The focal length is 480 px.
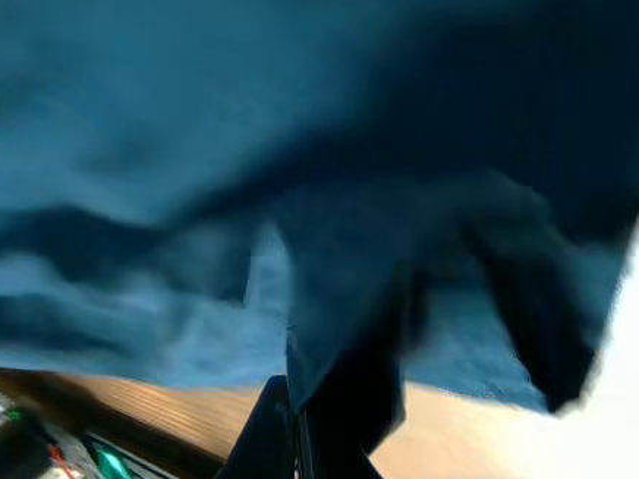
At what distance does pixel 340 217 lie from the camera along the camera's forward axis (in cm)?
13.5

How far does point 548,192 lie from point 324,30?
0.061m

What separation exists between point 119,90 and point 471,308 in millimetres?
128

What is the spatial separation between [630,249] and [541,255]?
0.017 metres

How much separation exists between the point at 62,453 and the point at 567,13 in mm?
461

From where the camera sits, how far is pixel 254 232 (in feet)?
0.515

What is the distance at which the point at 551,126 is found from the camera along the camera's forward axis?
97 millimetres

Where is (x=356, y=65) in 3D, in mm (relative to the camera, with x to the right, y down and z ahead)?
(9, -40, 110)

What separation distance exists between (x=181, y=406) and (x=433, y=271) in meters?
0.206

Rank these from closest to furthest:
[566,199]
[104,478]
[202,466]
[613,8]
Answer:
[613,8] → [566,199] → [202,466] → [104,478]

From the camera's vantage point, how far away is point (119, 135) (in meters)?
0.165

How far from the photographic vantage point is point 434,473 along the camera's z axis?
17.1cm

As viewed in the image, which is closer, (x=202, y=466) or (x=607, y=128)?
(x=607, y=128)

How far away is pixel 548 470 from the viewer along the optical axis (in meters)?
0.141

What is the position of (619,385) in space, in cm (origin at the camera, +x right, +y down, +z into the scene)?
(7.1, 3.5, 11.6)

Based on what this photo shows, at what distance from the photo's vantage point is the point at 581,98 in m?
0.092

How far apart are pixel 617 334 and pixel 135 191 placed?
0.158 meters

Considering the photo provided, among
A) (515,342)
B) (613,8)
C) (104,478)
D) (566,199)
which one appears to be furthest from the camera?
(104,478)

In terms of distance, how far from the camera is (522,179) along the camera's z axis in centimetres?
10.5

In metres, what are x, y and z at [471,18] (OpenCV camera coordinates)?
(0.029, -0.043, 0.093)

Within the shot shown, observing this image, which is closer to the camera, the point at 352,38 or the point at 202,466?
the point at 352,38

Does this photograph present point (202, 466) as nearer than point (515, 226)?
No

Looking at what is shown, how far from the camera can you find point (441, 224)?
0.120 meters
